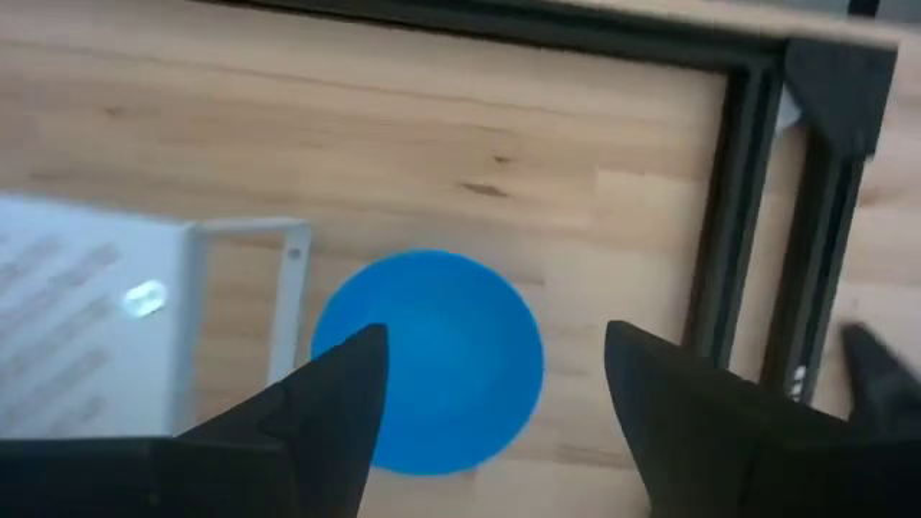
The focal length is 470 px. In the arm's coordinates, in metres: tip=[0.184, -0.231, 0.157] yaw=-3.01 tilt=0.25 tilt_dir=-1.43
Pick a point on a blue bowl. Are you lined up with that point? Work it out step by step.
Blue bowl: at (465, 379)
Where the gripper would land: (477, 269)
Error right in the picture ≈ -0.005 m
Error up in the picture ≈ -0.069 m
Picture right, in the arm's axes = (cos(yaw), sin(yaw)) = (cos(-3.01), sin(-3.01)) = (-0.991, -0.131)
Picture up, in the arm's axes = (-sin(yaw), cos(yaw)) = (0.131, -0.991)
Move = error right · picture right + error up · picture up = -0.005 · (-0.991, -0.131) + (-0.069) · (0.131, -0.991) = (-0.004, 0.069) m
New position = tip + move = (0.184, -0.231) + (-0.004, 0.069) = (0.180, -0.162) m
Distance to move = √((-0.004)² + 0.069²) = 0.069 m
Lined up (within 0.02 m)? 0.069 ≥ 0.02, so no
